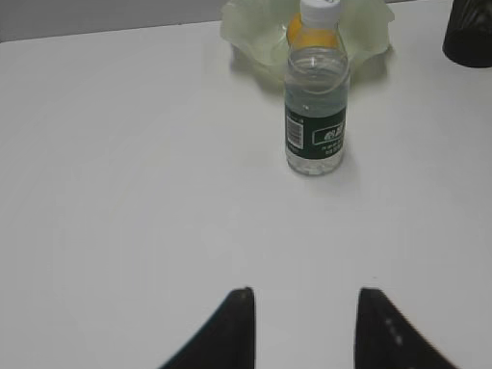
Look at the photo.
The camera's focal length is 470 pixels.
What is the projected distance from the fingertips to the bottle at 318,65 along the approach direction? Around 0.30 meters
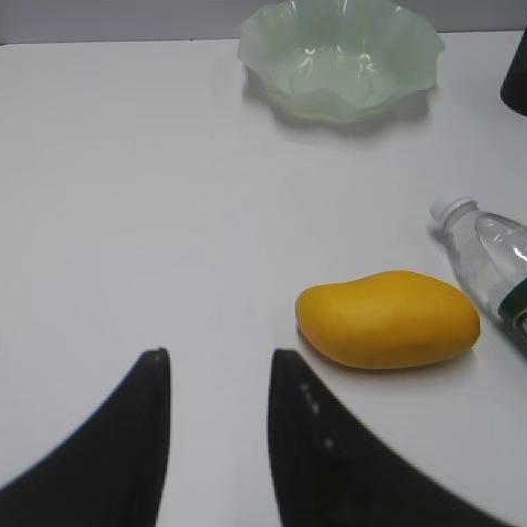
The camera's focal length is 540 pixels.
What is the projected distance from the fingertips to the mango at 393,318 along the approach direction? Around 0.21 meters
